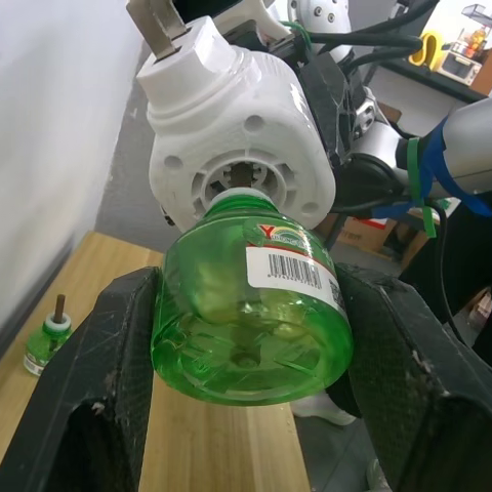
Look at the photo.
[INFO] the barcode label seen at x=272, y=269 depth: 3 inches
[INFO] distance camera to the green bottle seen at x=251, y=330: 3 inches
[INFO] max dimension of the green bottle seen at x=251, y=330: 2 inches
